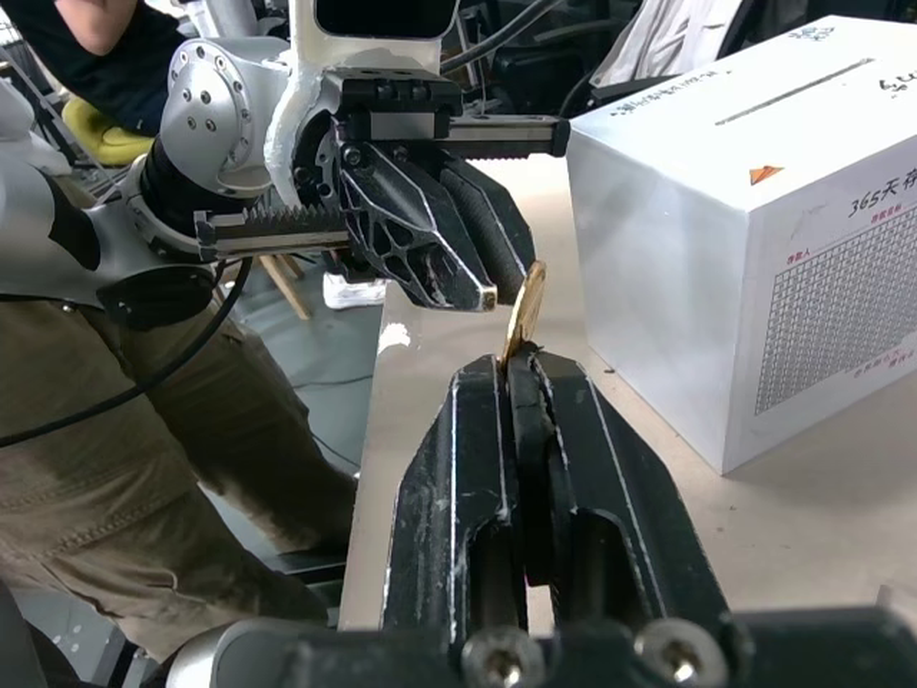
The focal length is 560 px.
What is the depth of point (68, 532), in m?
0.49
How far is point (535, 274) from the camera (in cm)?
11.0
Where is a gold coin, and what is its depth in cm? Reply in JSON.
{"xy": [526, 307], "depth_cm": 11.4}
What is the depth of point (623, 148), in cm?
23.9
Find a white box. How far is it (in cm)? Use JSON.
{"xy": [752, 307], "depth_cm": 20.3}
